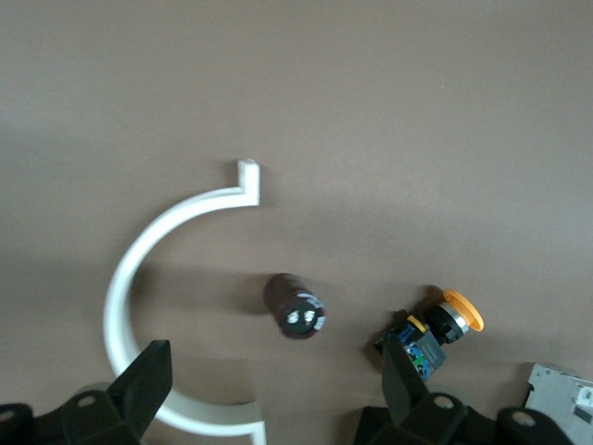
- How far to the left or right of where the gripper is pointing is the capacitor seen at (296, 306) in centimetres?
- 0.9cm right.
- find the forward offset of the capacitor seen at (296, 306) from the fingertips along the approach axis
[centimetres]
- 4.6cm.
- Homework: in the wrist camera image, how far above or below the gripper axis is the capacitor seen at (296, 306) in centimetres?
- 1.2cm up.
